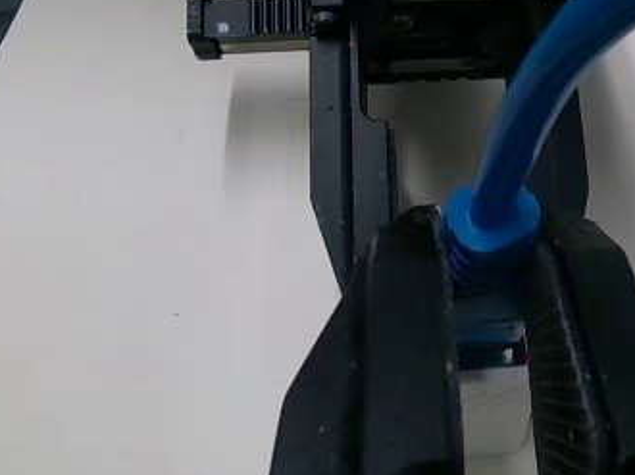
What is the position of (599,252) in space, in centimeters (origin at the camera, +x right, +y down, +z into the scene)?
(2.8, 0.2, 7.5)

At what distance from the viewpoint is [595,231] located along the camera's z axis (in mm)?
79

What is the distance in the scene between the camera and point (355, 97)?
0.428ft

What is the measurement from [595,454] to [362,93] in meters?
0.087

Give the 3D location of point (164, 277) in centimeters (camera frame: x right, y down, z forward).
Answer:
(-3.1, 0.8, 16.1)

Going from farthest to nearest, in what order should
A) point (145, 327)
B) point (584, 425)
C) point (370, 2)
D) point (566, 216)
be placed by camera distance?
point (145, 327) > point (370, 2) > point (566, 216) > point (584, 425)

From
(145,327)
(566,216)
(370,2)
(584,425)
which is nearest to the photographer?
(584,425)

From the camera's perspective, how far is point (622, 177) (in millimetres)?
160

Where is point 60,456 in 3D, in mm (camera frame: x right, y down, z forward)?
(-45, 39, 146)

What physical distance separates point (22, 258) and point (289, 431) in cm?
11.9

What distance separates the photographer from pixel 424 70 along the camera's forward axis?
14.4 cm

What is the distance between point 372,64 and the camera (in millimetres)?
142

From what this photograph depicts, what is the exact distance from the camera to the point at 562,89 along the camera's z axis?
2.50 inches

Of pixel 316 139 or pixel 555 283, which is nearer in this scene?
pixel 555 283

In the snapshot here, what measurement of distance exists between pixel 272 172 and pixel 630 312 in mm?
110

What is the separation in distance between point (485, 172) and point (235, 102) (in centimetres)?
11.3

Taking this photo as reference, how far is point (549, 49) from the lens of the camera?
0.060 metres

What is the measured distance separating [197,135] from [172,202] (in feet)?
0.060

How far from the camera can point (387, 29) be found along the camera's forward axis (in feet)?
0.435

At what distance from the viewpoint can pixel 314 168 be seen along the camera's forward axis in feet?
0.428

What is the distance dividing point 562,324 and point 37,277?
12.5 centimetres

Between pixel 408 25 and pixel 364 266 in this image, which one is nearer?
pixel 364 266

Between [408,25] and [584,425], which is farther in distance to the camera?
[408,25]
